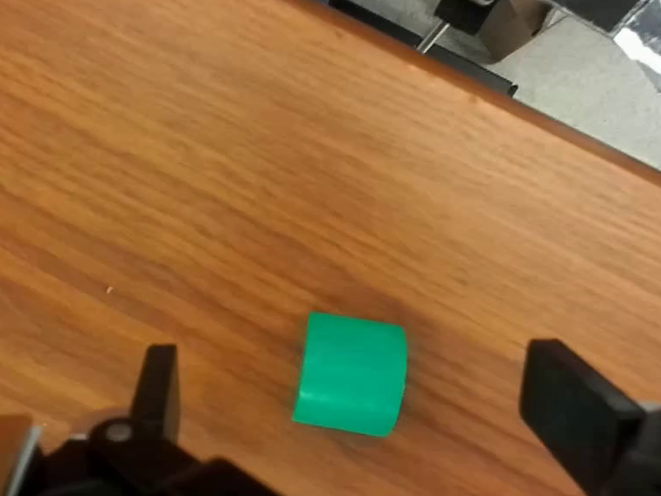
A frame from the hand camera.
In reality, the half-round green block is 31 millimeters wide.
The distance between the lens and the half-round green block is 185 millimeters.
